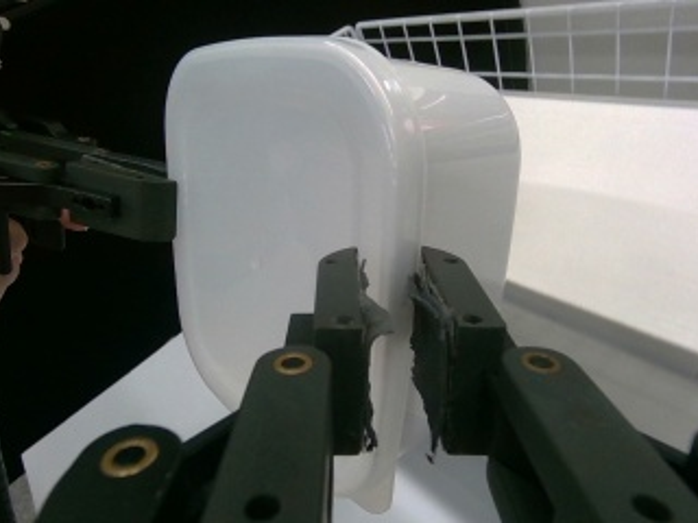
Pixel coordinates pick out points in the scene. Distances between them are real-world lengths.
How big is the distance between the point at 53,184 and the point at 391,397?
0.147 metres

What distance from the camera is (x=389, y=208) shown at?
10.0 centimetres

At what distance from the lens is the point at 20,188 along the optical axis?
0.545 feet

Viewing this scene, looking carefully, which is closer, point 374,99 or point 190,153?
point 374,99

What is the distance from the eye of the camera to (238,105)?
148mm

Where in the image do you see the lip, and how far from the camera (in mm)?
[389,360], 106 mm

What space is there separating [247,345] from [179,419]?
1.130ft

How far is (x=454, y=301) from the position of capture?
0.080 meters

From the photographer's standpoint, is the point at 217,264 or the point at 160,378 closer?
the point at 217,264

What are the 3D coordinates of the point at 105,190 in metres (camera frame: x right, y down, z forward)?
(-0.093, -0.027, 0.180)

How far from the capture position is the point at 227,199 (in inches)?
6.58

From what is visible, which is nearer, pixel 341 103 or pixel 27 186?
pixel 341 103

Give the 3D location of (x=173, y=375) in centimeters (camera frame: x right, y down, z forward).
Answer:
(-19.1, 12.5, 51.4)

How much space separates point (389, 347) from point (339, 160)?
0.150 ft

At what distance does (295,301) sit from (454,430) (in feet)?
0.259

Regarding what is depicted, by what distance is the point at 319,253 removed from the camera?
134 millimetres

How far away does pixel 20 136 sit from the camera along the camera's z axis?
0.187m

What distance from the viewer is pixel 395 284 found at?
4.09 inches
